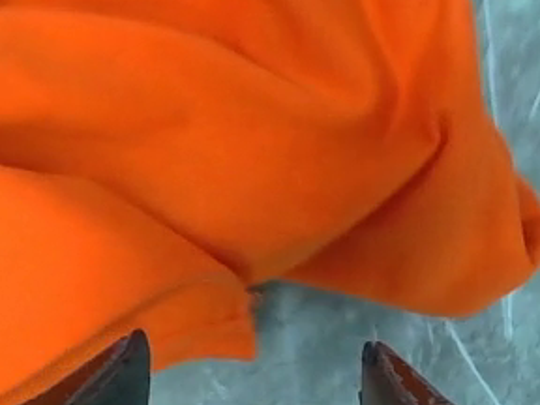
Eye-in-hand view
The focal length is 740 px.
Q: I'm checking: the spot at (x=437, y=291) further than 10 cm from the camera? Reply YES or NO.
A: YES
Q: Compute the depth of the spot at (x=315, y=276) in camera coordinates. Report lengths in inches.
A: 8.8 in
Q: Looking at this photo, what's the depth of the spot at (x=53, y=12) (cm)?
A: 20.1 cm
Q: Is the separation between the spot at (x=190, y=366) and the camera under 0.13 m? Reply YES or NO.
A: NO
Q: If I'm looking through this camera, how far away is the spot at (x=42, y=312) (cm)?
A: 17.0 cm
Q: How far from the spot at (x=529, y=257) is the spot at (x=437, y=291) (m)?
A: 0.030 m
